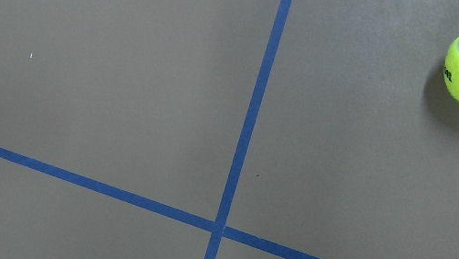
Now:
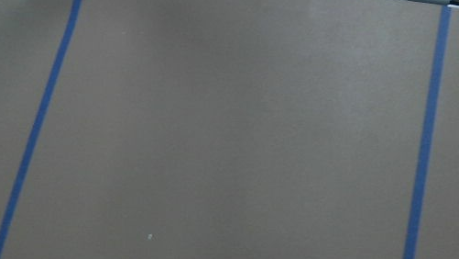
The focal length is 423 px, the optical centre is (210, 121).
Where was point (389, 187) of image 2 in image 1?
[251, 12]
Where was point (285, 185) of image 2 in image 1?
[153, 10]
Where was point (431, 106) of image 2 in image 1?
out of view
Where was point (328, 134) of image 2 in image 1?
out of view
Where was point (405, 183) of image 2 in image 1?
[267, 8]
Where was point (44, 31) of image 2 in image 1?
out of view
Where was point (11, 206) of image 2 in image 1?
out of view
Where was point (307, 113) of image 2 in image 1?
out of view
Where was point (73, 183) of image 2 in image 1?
out of view
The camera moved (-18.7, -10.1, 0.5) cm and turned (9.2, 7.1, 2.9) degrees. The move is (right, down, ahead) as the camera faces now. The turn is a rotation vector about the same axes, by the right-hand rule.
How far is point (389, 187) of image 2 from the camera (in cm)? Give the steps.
Same point in image 1: (251, 12)
Lens distortion: small
Corrected for the turn = (251, 12) rotated by (-9.2, -7.1, -2.9) degrees = (194, 82)
Disparity in x = 194 - 389 = -195 px
Pixels from centre = 194 - 210 = -16 px
Depth = (focal length * move right - pixels from centre * move ahead) / disparity = (423 * (-18.7) - (-16) * 0.5) / (-195) = (-7910.1 - (-8)) / (-195) = -7902.1 / (-195) = 40.5 cm
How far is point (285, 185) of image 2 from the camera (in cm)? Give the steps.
Same point in image 1: (153, 10)
Lens distortion: small
Corrected for the turn = (153, 10) rotated by (-9.2, -7.1, -2.9) degrees = (97, 83)
Disparity in x = 97 - 285 = -188 px
Pixels from centre = 97 - 210 = -113 px
Depth = (focal length * move right - pixels from centre * move ahead) / disparity = (423 * (-18.7) - (-113) * 0.5) / (-188) = (-7910.1 - (-56.5)) / (-188) = -7853.6 / (-188) = 41.8 cm
